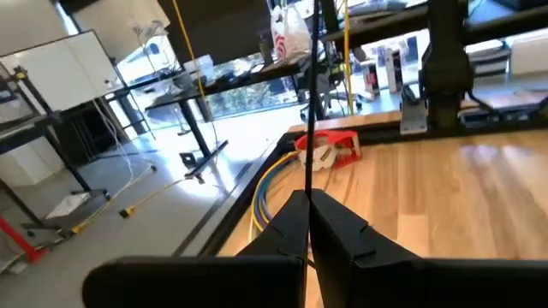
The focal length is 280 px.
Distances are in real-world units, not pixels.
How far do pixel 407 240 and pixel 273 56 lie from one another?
2045mm

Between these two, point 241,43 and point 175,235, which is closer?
point 175,235

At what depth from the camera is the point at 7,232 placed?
2.237m

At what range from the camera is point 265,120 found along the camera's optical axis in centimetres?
362.3

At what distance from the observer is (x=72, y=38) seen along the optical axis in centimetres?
349.2

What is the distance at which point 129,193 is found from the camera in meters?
2.926

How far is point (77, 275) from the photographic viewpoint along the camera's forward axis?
75.98 inches

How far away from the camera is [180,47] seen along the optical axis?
3526mm

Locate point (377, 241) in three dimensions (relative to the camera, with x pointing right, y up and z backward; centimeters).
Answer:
(2.3, -2.0, -6.4)

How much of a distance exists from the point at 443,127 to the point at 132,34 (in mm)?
4143

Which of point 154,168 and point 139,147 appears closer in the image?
point 154,168

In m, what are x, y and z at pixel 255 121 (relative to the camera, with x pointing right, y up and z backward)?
(-0.280, 0.477, -3.716)

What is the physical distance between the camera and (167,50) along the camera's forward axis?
3.622 metres

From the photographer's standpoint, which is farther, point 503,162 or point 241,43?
point 241,43

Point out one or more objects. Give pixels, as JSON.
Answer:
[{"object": "wire", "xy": [309, 181]}]

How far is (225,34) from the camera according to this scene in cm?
320.5

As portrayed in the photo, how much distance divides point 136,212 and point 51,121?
1.218 m

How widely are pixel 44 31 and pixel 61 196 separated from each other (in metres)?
2.175
